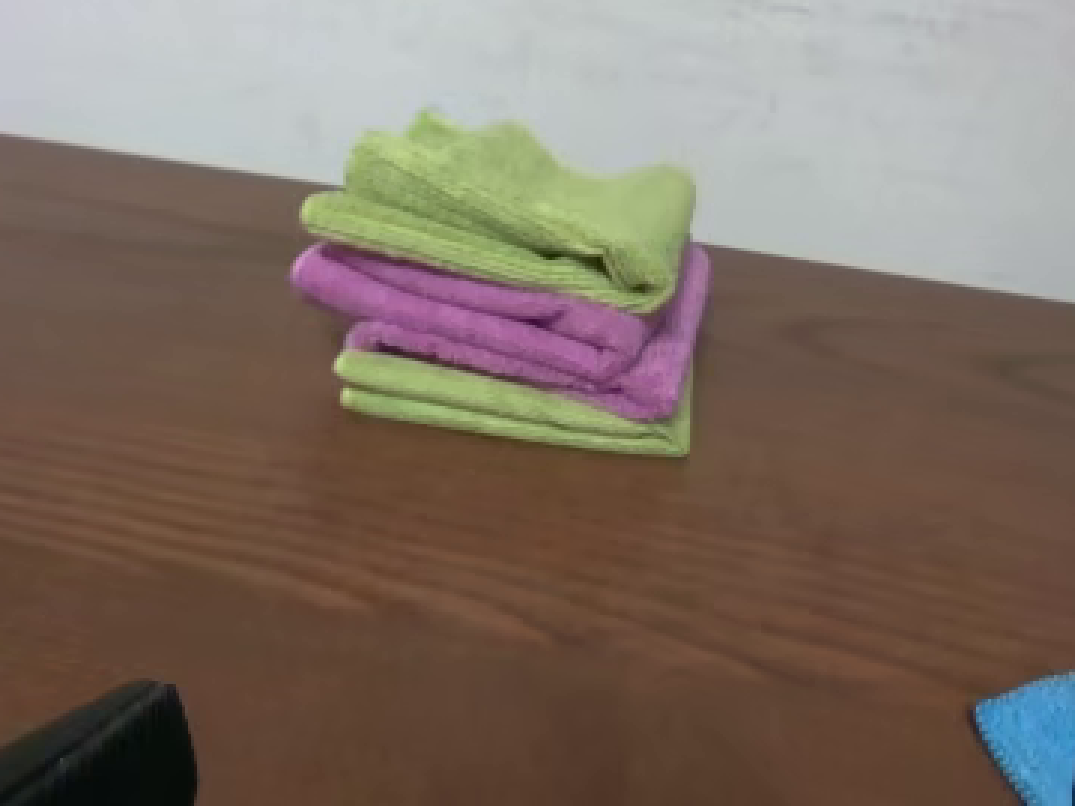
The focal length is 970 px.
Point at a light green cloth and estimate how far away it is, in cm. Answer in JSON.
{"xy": [461, 204], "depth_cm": 38.9}
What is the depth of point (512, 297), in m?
0.394
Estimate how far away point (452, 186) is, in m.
0.388
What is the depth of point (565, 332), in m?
0.394
